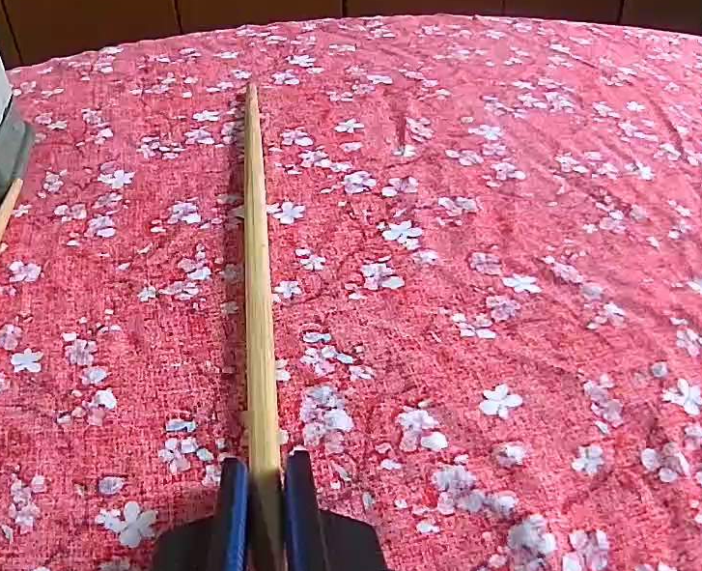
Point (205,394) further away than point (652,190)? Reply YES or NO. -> NO.
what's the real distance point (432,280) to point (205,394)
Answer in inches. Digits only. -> 2.9
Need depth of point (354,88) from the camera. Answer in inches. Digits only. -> 10.2
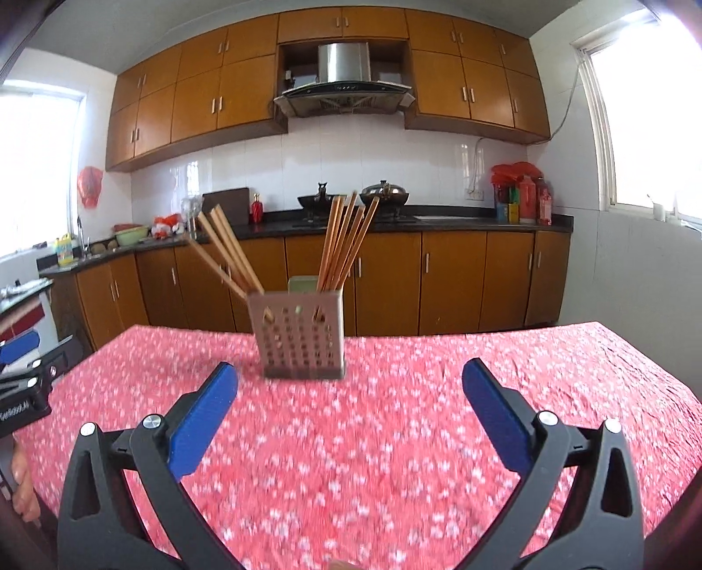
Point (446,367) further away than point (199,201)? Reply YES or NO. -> NO.
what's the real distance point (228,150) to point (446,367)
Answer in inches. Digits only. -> 86.9
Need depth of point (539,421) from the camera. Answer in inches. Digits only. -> 2.4
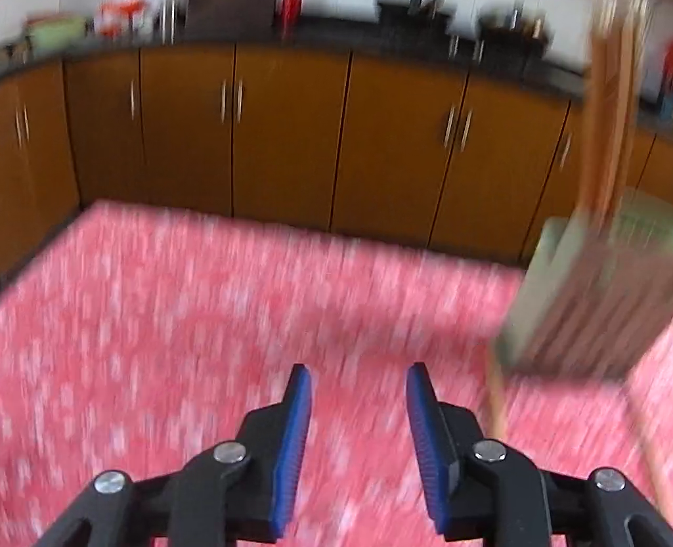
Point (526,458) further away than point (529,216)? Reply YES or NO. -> NO.
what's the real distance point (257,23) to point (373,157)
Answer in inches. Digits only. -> 34.4
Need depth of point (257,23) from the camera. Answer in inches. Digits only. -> 60.1
